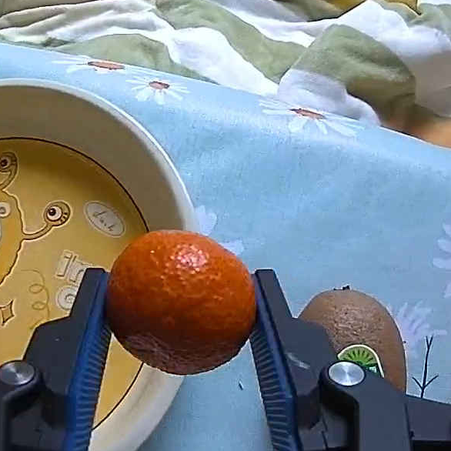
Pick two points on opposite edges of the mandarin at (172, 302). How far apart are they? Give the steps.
Real span ≈ 3.4 cm
Endpoints: (107, 299), (256, 306)
Apparent span = √((256 − 107)² + (306 − 299)²) = 149 px
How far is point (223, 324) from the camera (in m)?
0.097
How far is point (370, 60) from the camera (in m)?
0.402
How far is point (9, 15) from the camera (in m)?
0.593
